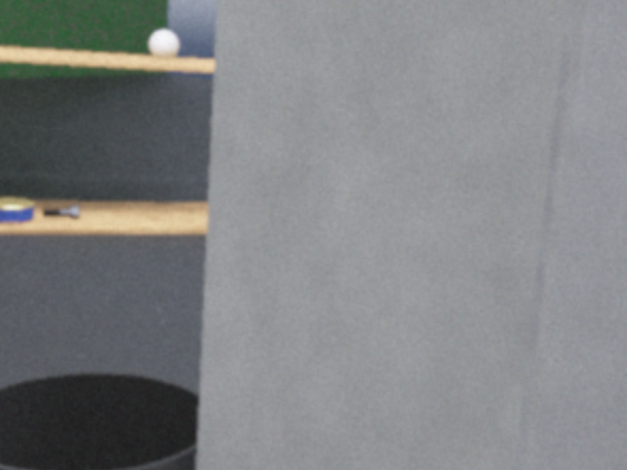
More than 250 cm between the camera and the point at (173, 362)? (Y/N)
N
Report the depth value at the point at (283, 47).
~51.0 cm
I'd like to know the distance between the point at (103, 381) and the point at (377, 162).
~54.0 cm
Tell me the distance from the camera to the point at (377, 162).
~42.0 cm
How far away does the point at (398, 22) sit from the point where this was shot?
~39.9 cm
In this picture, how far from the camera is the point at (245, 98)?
~56.4 cm
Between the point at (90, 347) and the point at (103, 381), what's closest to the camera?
the point at (103, 381)
